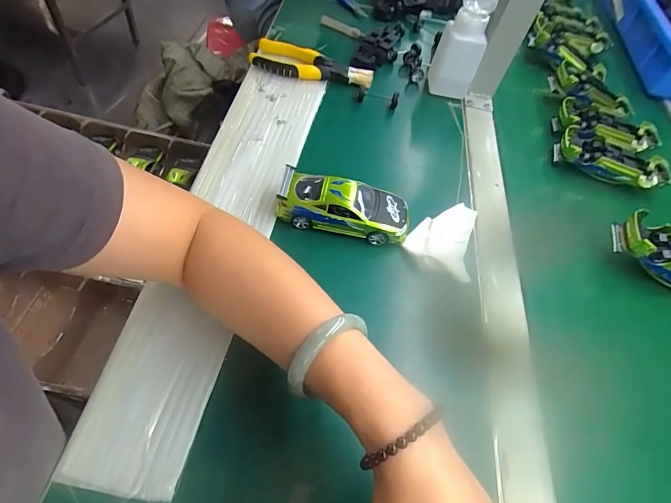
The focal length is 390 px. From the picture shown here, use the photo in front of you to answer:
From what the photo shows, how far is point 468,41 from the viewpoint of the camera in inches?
19.60

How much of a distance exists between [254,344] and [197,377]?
52mm

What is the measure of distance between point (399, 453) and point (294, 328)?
0.304 feet

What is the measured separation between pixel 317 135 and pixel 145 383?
0.386 m

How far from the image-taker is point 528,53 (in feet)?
2.176

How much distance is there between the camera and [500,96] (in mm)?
675

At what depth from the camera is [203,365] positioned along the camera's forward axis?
29.4 centimetres

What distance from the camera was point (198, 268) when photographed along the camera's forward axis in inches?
11.14

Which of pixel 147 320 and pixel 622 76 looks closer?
pixel 147 320

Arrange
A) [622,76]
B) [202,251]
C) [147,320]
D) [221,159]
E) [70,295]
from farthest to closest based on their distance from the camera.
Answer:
1. [622,76]
2. [70,295]
3. [221,159]
4. [147,320]
5. [202,251]

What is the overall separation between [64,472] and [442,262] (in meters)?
0.335

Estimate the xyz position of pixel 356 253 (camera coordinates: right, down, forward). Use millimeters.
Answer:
(21, 1, 389)

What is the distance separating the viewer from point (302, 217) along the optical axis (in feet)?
1.244

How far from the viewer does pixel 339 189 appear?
14.70 inches

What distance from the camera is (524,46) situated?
2.150ft

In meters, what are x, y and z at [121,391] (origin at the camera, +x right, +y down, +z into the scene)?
(-0.156, 0.103, 0.285)

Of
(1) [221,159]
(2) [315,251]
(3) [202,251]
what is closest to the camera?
(3) [202,251]

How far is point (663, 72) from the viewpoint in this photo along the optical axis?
618 mm

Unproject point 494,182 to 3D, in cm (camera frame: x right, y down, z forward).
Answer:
(18.9, -8.2, 47.1)

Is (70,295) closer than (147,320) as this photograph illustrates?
No

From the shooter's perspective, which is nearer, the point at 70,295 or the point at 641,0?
the point at 70,295

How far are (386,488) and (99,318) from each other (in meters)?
0.523

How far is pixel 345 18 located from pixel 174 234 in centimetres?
57.7
